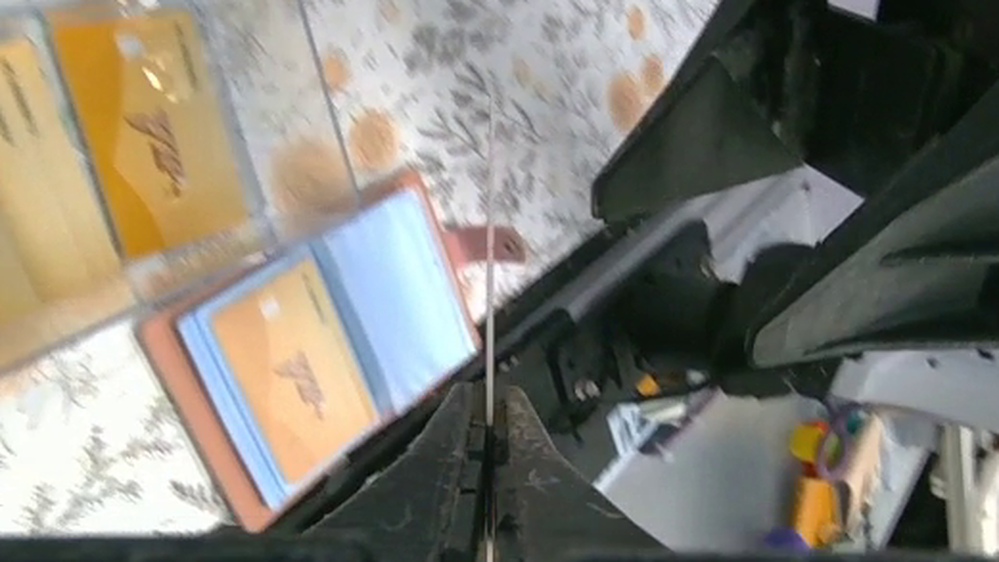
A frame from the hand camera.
> What's the along-axis gap between the gripper tips and the yellow VIP credit card seen at (158,139)? Roughly is fine. Write numbers in words.
seventeen centimetres
> Where does the yellow VIP credit card seen at (158,139) sit laterally compared with the fingertips? Roughly is fine. Write numbers in words.
thirteen centimetres to the left
